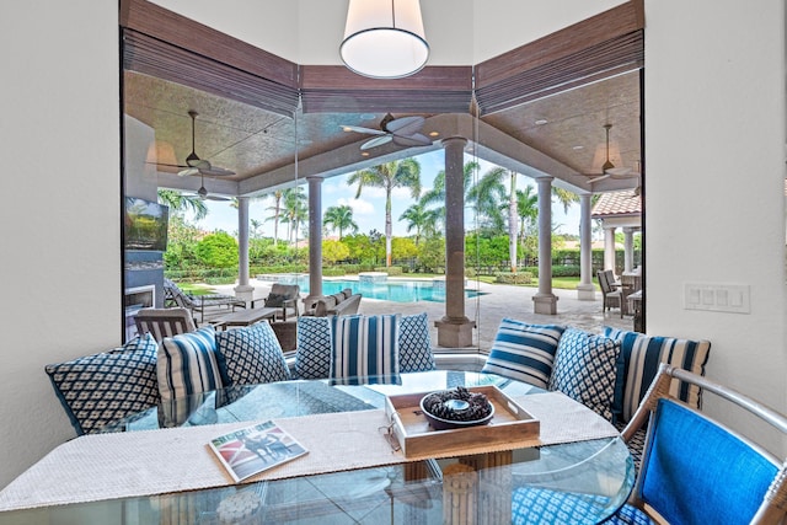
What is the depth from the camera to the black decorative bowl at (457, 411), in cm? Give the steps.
Opposite edges: (422, 413), (491, 402)
Real size across the line of sight ~ 22.7 cm
Size in pixels = sqrt((491 - 422)**2 + (413 - 402)**2) = 70 px
Focal length ~ 380 px
Distance = focal length * real size / size in pixels = 380 * 22.7 / 70 = 123.2 cm
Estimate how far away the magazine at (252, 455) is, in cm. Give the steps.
Opposite edges: (208, 444), (308, 453)
Real size across the line of sight ~ 30.4 cm
Size in pixels = sqrt((308 - 208)**2 + (453 - 444)**2) = 100 px
Distance = focal length * real size / size in pixels = 380 * 30.4 / 100 = 115.5 cm
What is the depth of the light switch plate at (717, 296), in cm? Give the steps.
Opposite edges: (684, 297), (750, 299)
Real size across the line of sight ~ 32.0 cm
Size in pixels = sqrt((750 - 684)**2 + (299 - 297)**2) = 66 px
Distance = focal length * real size / size in pixels = 380 * 32.0 / 66 = 184.2 cm
